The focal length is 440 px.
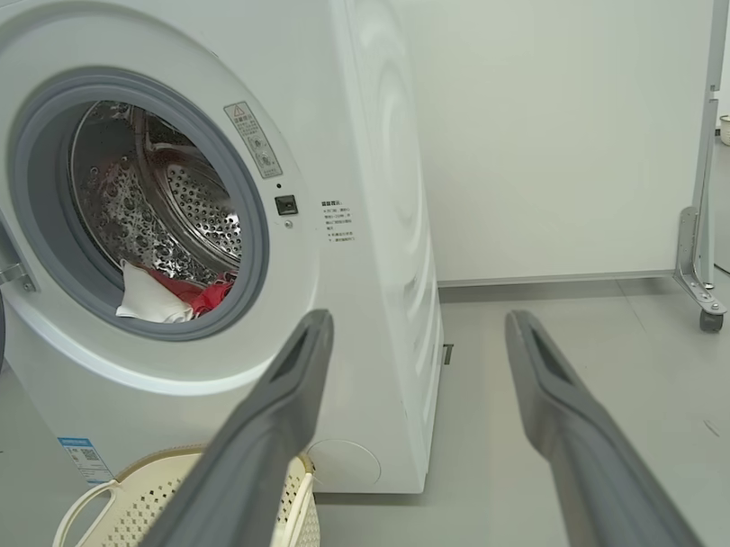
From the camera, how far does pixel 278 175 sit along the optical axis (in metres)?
0.409

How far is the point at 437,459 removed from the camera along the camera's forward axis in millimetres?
611

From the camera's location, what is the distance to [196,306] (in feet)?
1.743

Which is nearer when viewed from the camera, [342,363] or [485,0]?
[342,363]

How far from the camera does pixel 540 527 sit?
1.596 ft

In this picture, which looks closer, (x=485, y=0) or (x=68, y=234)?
(x=68, y=234)

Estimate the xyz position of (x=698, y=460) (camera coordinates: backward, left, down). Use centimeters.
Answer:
(-51.4, -41.6, 23.3)

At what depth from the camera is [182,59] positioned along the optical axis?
0.381 m

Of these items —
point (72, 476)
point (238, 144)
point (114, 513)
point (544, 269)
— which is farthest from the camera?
point (544, 269)

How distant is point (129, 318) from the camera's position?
0.533 m

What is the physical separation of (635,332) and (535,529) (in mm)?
460

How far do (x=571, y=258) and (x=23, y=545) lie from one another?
1026 millimetres

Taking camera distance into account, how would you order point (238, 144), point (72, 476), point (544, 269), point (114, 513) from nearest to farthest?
1. point (238, 144)
2. point (114, 513)
3. point (72, 476)
4. point (544, 269)

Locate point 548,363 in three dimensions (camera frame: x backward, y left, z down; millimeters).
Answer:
(-82, -35, 17)

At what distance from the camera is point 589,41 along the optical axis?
0.756 metres

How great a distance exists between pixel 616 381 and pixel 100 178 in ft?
2.639

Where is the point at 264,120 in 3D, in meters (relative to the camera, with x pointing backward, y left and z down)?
(-0.388, 0.086, -0.131)

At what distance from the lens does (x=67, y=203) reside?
55.2cm

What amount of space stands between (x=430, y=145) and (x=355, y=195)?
1.809 ft

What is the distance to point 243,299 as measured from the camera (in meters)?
0.478

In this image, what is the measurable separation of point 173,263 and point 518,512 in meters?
0.553

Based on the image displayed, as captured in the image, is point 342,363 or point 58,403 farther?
point 58,403

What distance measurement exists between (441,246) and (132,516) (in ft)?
2.314
